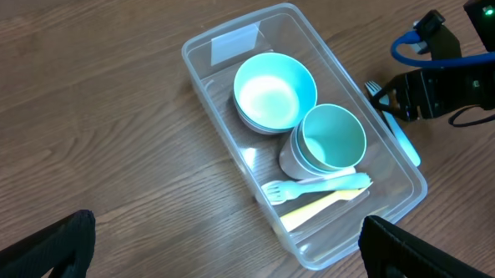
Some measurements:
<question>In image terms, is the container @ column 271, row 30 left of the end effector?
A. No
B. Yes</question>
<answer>A</answer>
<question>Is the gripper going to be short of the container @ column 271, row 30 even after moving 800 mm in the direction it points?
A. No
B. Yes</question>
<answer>A</answer>
